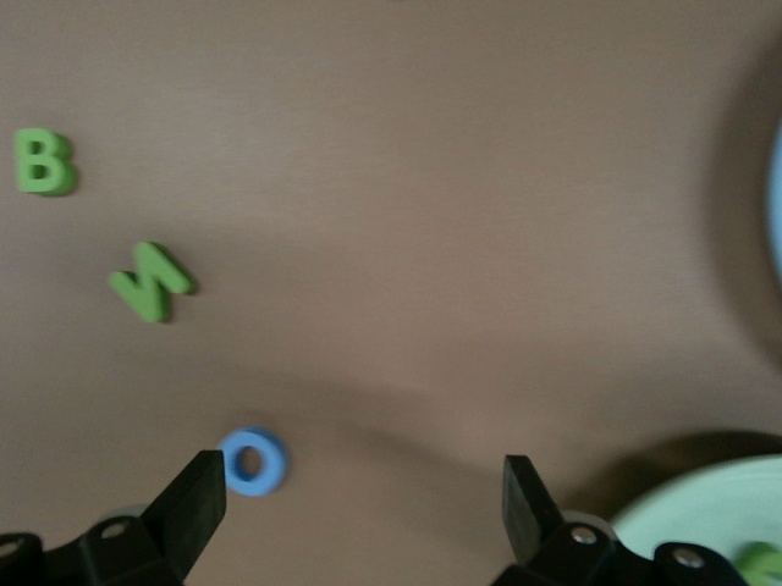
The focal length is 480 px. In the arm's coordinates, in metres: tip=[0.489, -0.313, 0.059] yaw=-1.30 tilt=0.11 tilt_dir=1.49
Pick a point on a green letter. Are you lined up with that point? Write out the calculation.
Green letter: pixel (44, 171)
Where the gripper would land: (387, 419)
Gap right in the image ≈ -0.172 m
Gap up in the image ≈ 0.125 m
Image right, in the arm's axes = (cos(yaw), sin(yaw)) = (cos(-1.30), sin(-1.30)) = (0.267, -0.964)
Image up, in the arm's axes = (-sin(yaw), cos(yaw)) = (0.964, 0.267)
Move = gap right × image right + gap up × image up = -0.172 × (0.267, -0.964) + 0.125 × (0.964, 0.267) = (0.075, 0.199) m
Goal = tip + move = (0.489, -0.313) + (0.075, 0.199) = (0.564, -0.114) m
Distance to move = √(0.075² + 0.199²) = 0.213 m
Lined up (within 0.02 m)? 0.213 ≥ 0.02, so no
